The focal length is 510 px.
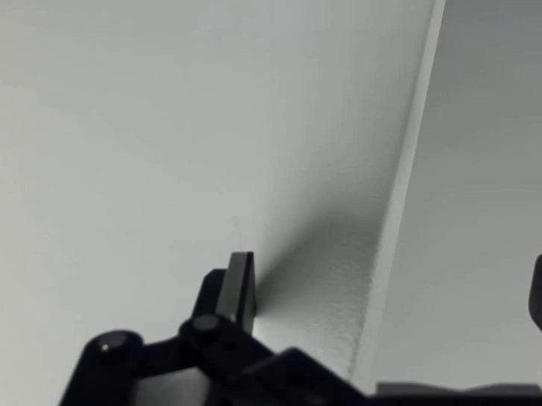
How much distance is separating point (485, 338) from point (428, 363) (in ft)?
0.253

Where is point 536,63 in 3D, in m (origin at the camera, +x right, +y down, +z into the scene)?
(0.424, -0.223, 0.800)

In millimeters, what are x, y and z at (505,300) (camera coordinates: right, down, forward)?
(269, 111, 571)

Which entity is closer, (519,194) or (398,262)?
(398,262)

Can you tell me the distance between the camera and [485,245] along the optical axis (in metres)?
0.602

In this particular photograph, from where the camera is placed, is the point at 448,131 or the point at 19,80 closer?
the point at 19,80

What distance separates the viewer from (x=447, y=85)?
735 millimetres

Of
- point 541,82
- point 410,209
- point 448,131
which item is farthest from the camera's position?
point 541,82

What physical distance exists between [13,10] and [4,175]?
231 millimetres

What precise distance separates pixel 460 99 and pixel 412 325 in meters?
0.360

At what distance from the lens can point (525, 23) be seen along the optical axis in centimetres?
85.0

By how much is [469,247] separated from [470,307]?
7.7 centimetres

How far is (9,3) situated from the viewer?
0.606 metres

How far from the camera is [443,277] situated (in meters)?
0.570

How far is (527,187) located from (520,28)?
1.091ft

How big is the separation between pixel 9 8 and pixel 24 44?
0.064 metres

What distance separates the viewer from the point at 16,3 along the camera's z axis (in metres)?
0.608

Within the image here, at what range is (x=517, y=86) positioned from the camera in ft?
2.504

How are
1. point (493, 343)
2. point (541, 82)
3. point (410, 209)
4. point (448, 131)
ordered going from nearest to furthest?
1. point (493, 343)
2. point (410, 209)
3. point (448, 131)
4. point (541, 82)

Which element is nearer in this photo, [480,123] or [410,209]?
[410,209]

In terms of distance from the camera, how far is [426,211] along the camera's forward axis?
613 millimetres

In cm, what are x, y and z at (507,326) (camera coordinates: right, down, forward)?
(26.3, 13.7, 55.5)

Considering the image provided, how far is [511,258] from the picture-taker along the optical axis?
600 millimetres
